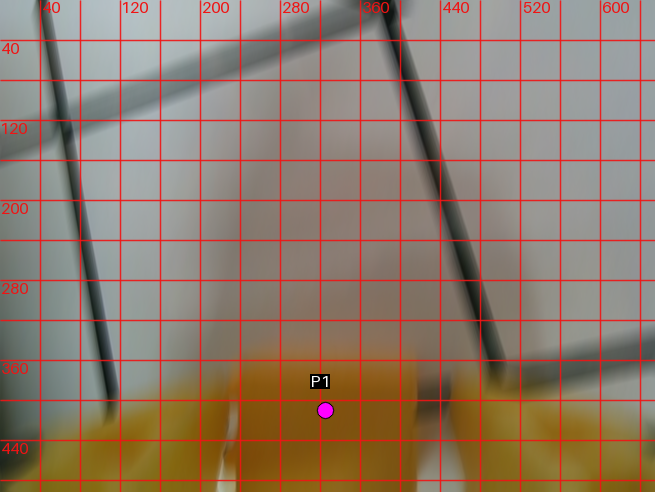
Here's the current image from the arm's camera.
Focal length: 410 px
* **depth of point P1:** 8 cm
